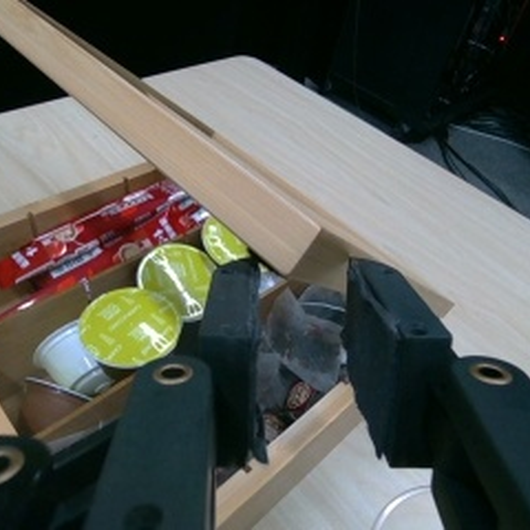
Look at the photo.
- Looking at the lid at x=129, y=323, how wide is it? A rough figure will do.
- ~5 centimeters.
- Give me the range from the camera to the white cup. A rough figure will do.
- ~26 centimeters.
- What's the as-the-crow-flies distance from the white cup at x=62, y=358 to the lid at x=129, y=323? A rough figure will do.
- ~5 centimeters.
